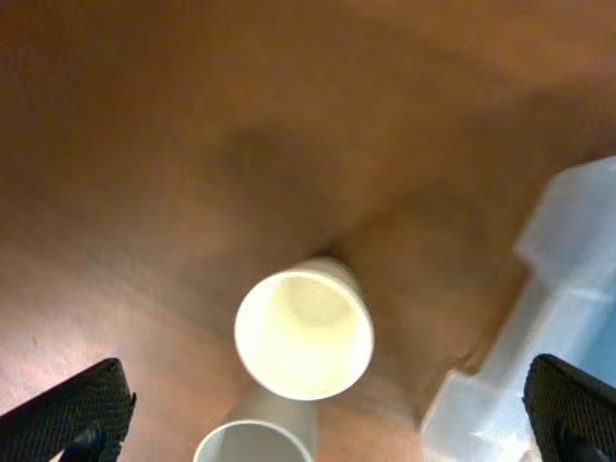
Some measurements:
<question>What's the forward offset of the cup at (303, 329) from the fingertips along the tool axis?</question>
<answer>About 17.8 cm</answer>
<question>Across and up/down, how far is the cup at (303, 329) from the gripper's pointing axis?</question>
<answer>2.2 cm left / 13.1 cm down</answer>
